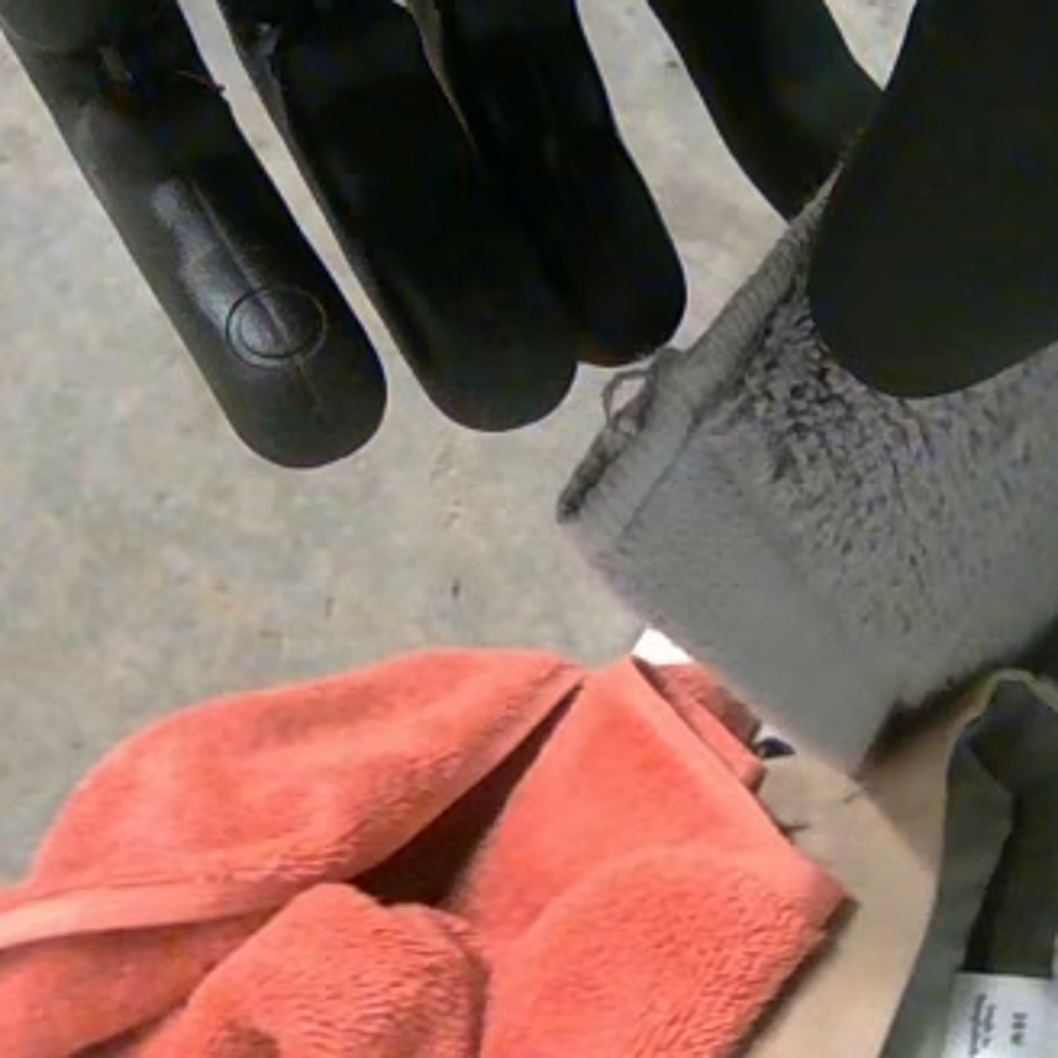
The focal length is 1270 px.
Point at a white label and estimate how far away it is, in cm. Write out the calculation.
Location: (998, 1011)
Opposite edges: (946, 1026), (1042, 1036)
Span in pixels = √((1042 - 946)² + (1036 - 1026)²) = 97 px
Physical span ≈ 1.8 cm
Depth = focal length · physical span / span in pixels = 1270 · 1.8 / 97 = 23.6 cm
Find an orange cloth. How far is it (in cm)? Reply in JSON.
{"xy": [411, 930], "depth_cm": 29.0}
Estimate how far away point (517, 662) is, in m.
0.440
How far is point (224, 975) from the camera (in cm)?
27.1
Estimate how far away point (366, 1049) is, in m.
0.257
